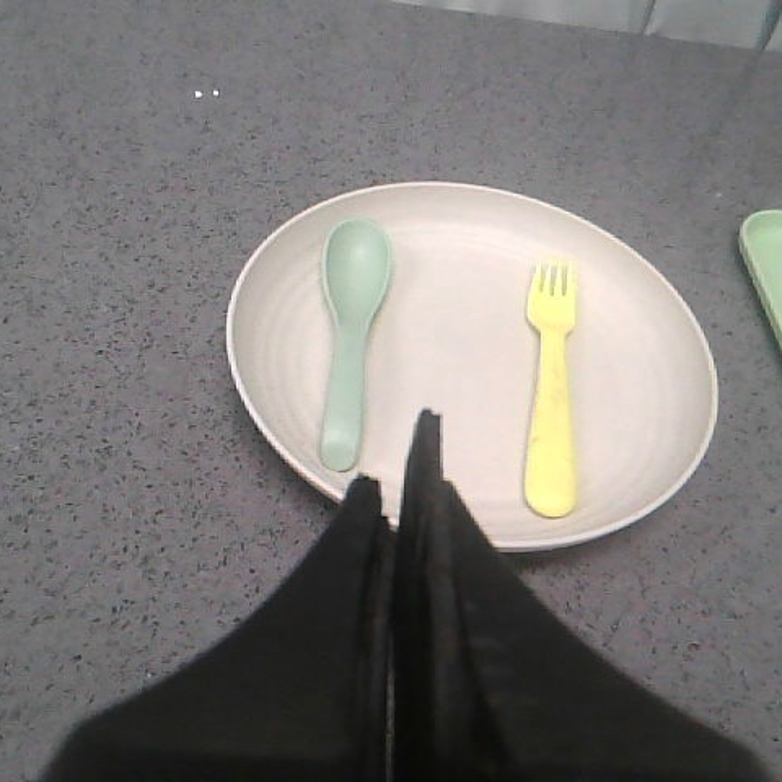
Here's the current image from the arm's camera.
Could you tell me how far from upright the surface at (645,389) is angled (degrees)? 68
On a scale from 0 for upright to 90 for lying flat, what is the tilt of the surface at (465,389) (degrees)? 89
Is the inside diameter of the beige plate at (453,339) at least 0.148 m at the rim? yes
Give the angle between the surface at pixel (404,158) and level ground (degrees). 0
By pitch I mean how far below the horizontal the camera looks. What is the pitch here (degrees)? 49
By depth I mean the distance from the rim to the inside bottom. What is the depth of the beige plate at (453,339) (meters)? 0.029
